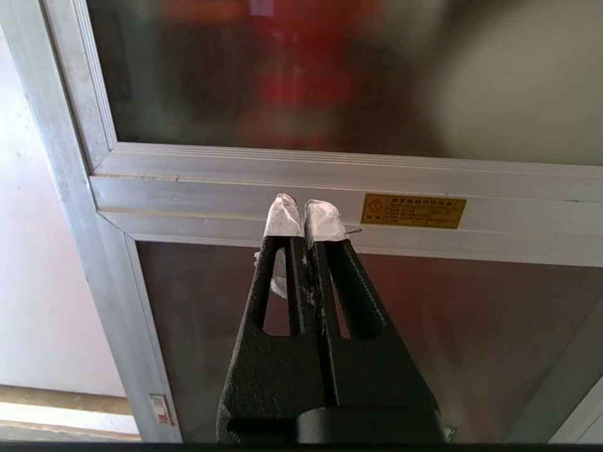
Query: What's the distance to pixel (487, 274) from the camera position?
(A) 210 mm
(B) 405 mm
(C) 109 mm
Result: B
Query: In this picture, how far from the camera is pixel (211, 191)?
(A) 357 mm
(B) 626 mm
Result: A
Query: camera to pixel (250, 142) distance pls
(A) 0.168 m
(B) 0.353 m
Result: B
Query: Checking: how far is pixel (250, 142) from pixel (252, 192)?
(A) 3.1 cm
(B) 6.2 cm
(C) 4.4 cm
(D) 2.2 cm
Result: C
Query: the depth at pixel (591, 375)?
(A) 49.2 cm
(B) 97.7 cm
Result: A
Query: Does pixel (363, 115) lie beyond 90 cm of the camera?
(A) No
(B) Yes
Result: A
